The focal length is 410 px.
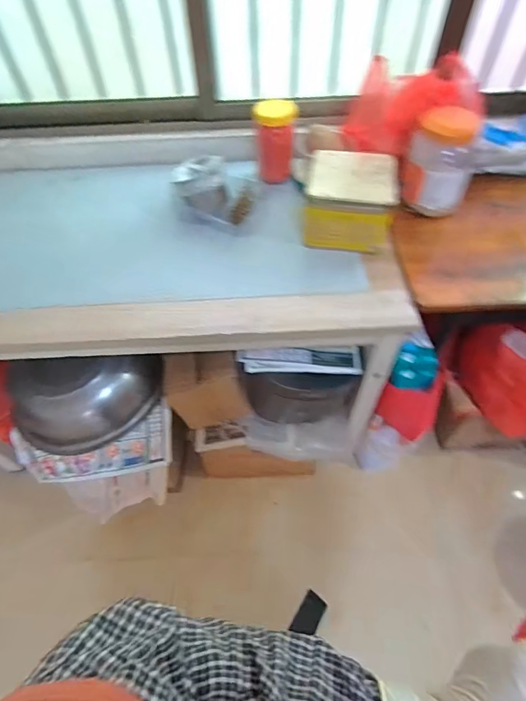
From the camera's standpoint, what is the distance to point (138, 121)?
3.787 feet

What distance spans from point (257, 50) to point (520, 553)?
163.3 cm

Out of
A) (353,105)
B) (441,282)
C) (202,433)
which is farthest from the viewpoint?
(202,433)

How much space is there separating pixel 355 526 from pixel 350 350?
1.966ft

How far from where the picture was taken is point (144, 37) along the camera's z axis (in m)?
1.057

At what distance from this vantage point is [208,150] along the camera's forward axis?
106.8 cm

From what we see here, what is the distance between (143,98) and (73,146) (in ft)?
0.783

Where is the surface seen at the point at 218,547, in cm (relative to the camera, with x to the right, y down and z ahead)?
(-14.0, 61.6, 129.2)

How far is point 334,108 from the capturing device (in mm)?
991

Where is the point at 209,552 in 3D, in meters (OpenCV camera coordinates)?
(-0.167, 0.630, 1.290)

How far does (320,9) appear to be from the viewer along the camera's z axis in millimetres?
1031

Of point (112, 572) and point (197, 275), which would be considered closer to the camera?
point (197, 275)

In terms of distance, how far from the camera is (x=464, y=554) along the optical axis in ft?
3.887

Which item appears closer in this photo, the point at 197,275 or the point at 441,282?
the point at 441,282

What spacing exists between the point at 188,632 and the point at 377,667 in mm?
1142

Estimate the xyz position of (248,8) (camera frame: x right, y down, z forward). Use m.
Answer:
(-0.036, -0.839, 1.013)

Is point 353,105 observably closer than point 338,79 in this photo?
Yes

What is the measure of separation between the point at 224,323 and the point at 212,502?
29.00 inches

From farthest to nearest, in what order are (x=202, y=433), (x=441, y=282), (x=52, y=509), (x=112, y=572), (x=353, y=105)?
(x=52, y=509) → (x=112, y=572) → (x=202, y=433) → (x=353, y=105) → (x=441, y=282)

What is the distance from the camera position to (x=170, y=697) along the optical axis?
0.223 m

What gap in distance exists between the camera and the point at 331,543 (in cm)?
125.6

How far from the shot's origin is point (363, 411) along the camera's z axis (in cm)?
113.2

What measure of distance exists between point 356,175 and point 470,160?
0.281 m
